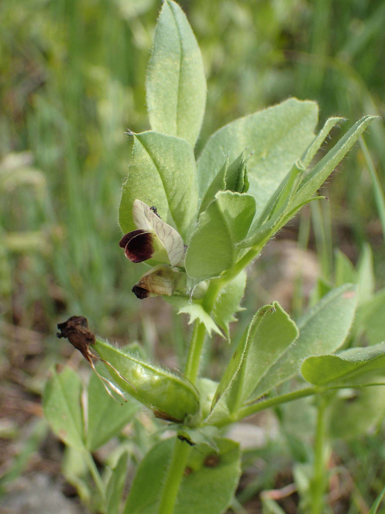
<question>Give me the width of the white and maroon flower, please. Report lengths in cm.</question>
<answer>Around 1.3 cm</answer>
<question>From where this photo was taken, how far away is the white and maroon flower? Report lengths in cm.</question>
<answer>Around 18.0 cm</answer>
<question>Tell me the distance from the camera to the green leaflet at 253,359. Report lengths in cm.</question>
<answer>Around 19.2 cm</answer>
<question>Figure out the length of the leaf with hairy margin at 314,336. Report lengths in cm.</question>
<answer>Around 4.2 cm</answer>
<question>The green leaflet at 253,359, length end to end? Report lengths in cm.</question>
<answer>Around 3.4 cm</answer>
